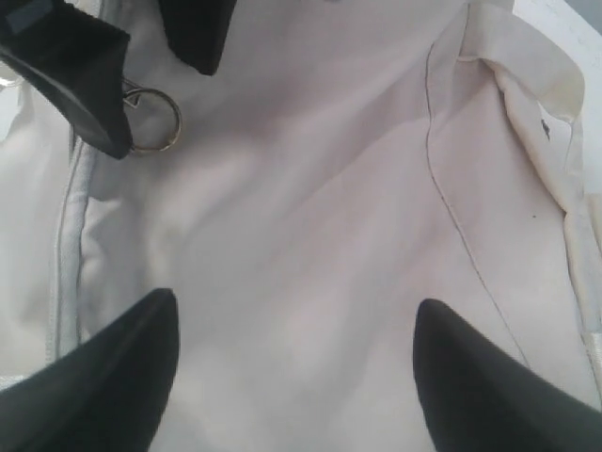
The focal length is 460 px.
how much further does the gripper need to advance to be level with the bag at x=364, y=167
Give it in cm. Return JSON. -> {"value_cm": 16.9}
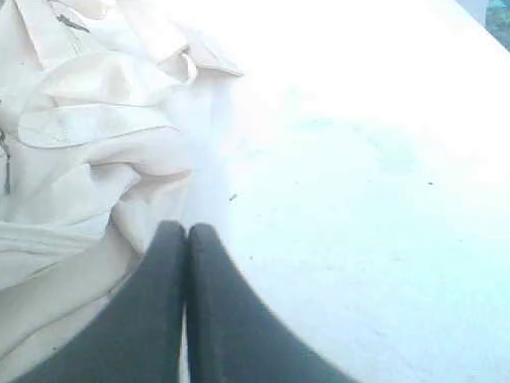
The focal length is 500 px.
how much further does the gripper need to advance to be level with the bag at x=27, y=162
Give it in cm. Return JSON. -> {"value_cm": 16.5}
